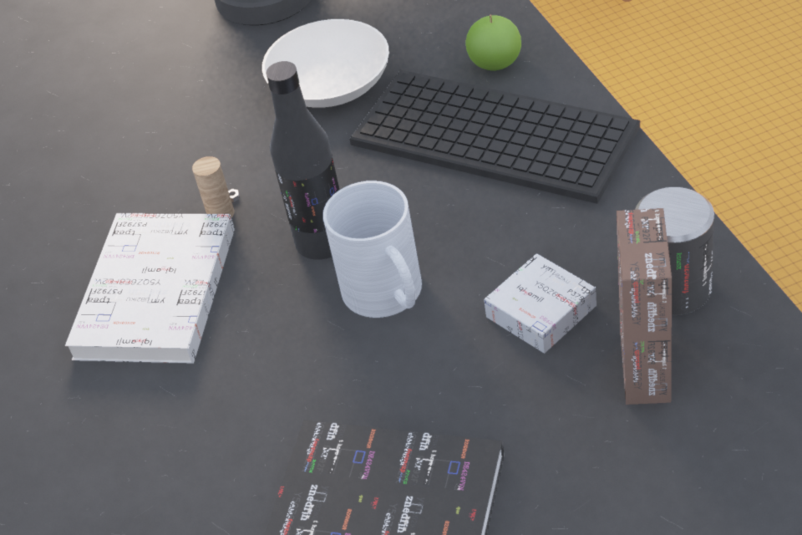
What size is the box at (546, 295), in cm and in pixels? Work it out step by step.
Actual size: about 8.4 cm
Endpoints: (509, 330), (570, 274)
Apparent size = sqrt((570 - 509)^2 + (330 - 274)^2) = 83 px
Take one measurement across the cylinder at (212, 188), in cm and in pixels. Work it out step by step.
Actual size: about 6.5 cm
Endpoints: (203, 157), (220, 213)
Apparent size = sqrt((220 - 203)^2 + (213 - 157)^2) = 59 px
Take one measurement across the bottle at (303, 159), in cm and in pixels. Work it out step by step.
Actual size: about 5.9 cm
Endpoints: (274, 167), (330, 153)
Apparent size = sqrt((330 - 274)^2 + (167 - 153)^2) = 58 px
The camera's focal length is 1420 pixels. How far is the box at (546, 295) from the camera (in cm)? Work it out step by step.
Depth = focal length * actual size / apparent size = 1420 * 8.4 / 83 = 143.7 cm
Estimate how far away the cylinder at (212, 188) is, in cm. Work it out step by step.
Depth = focal length * actual size / apparent size = 1420 * 6.5 / 59 = 156.4 cm
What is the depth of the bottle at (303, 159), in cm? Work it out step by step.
Depth = focal length * actual size / apparent size = 1420 * 5.9 / 58 = 144.4 cm
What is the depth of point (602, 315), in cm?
140.6
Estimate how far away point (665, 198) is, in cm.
135.1
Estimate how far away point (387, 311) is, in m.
1.438
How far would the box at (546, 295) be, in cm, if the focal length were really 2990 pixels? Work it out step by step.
Depth = focal length * actual size / apparent size = 2990 * 8.4 / 83 = 302.6 cm
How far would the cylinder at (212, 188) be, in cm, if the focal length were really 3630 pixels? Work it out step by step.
Depth = focal length * actual size / apparent size = 3630 * 6.5 / 59 = 399.9 cm
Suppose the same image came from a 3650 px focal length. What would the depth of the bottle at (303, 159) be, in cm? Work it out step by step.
Depth = focal length * actual size / apparent size = 3650 * 5.9 / 58 = 371.3 cm
